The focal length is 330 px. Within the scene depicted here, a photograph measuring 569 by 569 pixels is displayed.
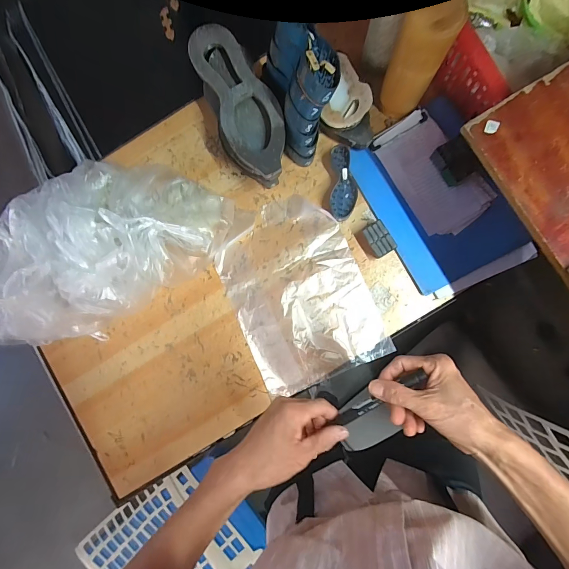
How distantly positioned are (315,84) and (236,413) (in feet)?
1.848

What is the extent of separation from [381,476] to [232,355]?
34.6cm

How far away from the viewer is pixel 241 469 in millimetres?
350

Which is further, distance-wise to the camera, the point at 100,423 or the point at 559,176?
the point at 100,423

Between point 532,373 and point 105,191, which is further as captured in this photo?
point 532,373

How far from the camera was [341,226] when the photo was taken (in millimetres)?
632

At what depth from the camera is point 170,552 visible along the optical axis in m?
0.328

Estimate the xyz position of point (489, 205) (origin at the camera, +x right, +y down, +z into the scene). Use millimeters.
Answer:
(380, -147, 603)

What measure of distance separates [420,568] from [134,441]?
0.566 meters

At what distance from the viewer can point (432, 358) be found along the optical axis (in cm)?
37.3

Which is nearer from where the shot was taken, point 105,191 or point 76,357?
point 105,191

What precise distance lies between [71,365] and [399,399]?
25.92 inches

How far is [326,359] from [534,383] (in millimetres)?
1321

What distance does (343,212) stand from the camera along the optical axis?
0.609 m

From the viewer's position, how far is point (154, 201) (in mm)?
596

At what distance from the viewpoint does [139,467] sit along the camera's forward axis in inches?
25.09

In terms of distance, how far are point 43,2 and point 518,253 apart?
5.216 feet

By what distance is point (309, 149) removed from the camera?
584 millimetres

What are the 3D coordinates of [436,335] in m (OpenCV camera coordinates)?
(0.607, 0.204, 1.302)

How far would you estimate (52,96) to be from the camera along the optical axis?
116.6 cm

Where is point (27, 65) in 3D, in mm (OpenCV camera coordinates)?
(-927, -792, 1176)

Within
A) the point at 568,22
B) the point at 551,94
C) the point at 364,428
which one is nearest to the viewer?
the point at 551,94

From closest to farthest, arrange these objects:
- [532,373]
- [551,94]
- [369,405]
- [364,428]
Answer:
1. [369,405]
2. [551,94]
3. [364,428]
4. [532,373]
